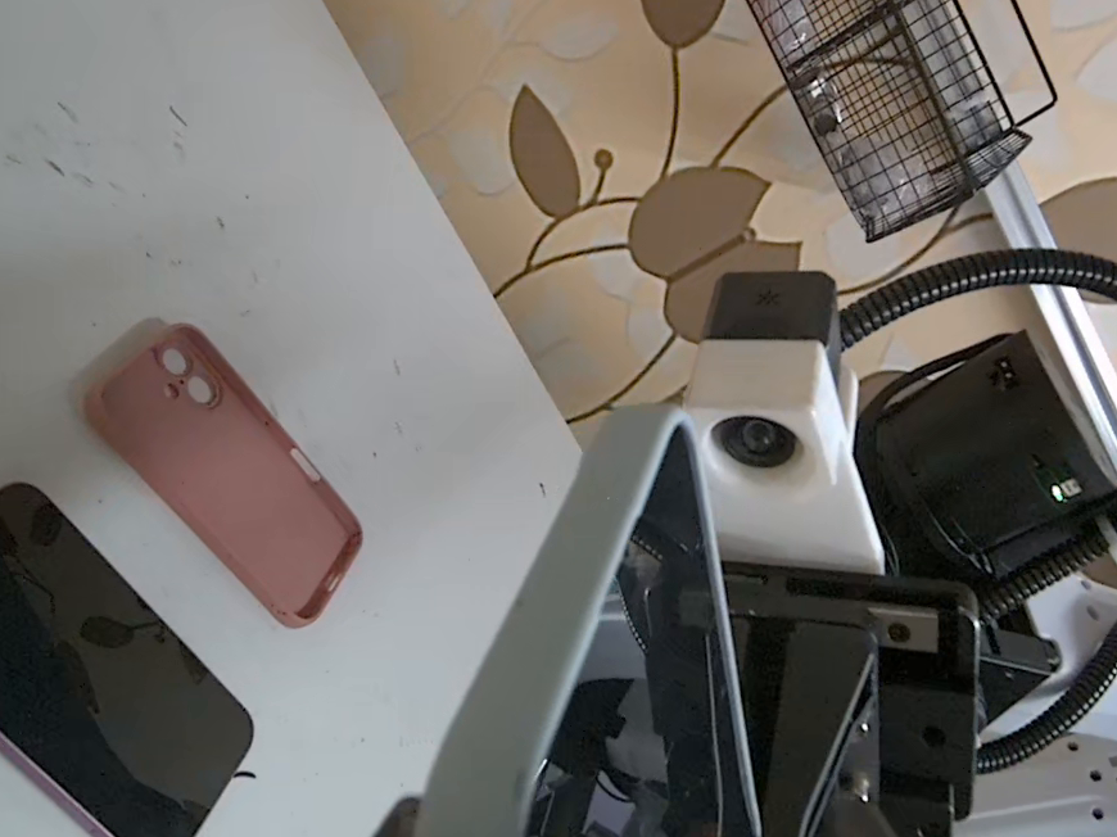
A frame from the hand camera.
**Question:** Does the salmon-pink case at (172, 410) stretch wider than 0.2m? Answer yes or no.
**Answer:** no

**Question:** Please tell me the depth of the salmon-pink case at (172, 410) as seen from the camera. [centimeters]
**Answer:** Maybe 42.7cm.

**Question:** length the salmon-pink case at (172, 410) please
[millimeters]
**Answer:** It comes to about 150mm.

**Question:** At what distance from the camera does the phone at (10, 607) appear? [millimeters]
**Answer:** That's 329mm.

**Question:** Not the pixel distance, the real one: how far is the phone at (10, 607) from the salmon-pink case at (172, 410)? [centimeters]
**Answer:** approx 11.8cm

